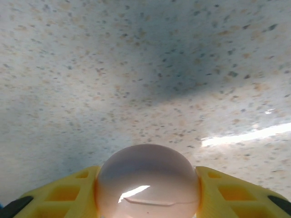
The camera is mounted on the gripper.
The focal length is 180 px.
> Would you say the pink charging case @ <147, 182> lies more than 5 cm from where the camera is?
Yes
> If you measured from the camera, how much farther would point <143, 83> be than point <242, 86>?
Around 2.3 cm
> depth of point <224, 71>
Around 10.4 cm
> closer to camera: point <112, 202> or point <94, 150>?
Point <112, 202>
